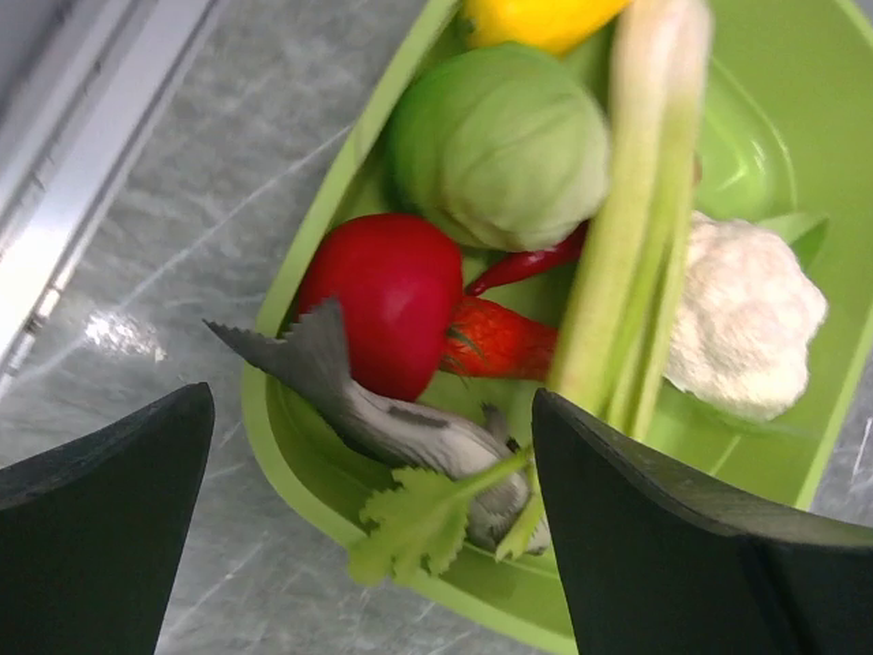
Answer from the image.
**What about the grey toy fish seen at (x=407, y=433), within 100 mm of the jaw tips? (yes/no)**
Yes

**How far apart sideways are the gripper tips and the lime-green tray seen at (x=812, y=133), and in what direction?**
Right 0.257 m

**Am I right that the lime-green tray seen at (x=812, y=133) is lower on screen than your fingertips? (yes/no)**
No

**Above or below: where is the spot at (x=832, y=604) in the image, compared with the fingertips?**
Below

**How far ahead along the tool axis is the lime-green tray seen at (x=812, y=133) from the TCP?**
0.238 m

